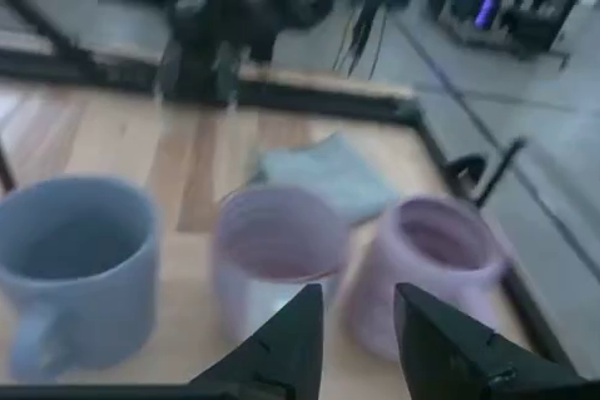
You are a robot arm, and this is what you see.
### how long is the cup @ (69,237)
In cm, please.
11.4

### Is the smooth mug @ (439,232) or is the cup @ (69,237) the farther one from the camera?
smooth mug

